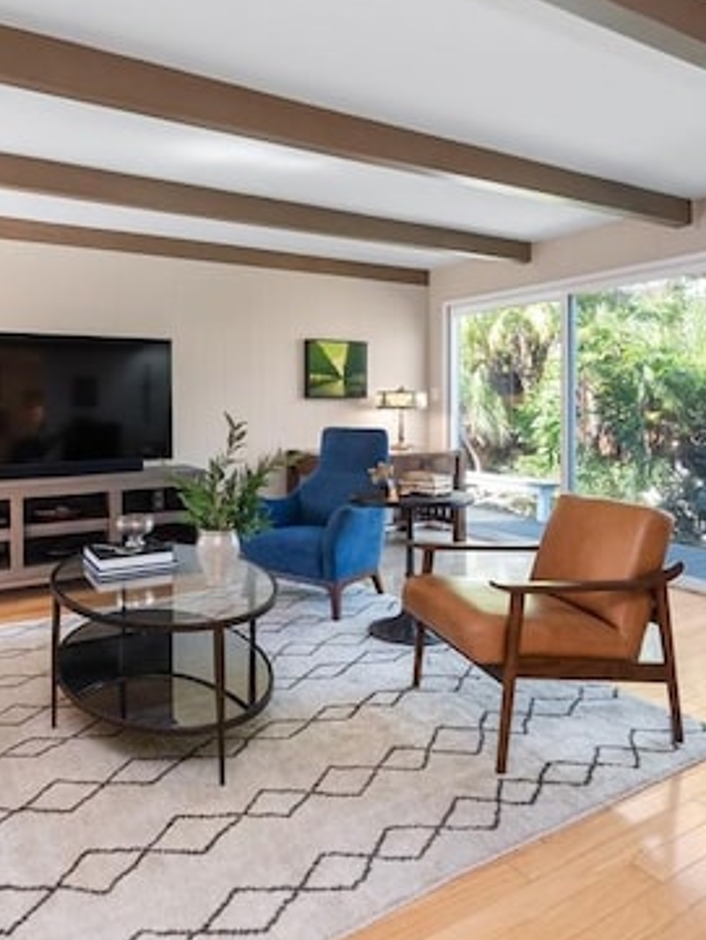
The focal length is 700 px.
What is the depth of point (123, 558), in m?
2.738
